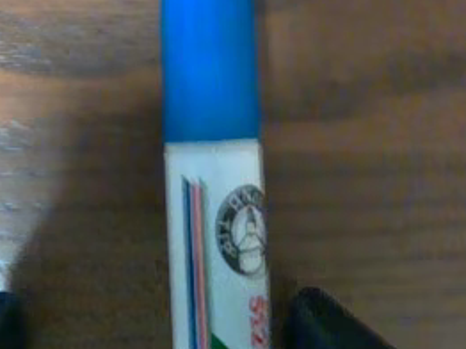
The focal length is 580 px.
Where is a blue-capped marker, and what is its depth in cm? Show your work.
Position in the image: (212, 118)
Opposite edges: (166, 170), (260, 166)
Span in the image = √((260 - 166)² + (170 - 166)²) = 94 px
Physical span ≈ 1.4 cm
Depth = focal length · physical span / span in the image = 580 · 1.4 / 94 = 8.6 cm
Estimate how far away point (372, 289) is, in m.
0.099
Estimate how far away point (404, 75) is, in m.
0.100
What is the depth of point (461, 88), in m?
0.100
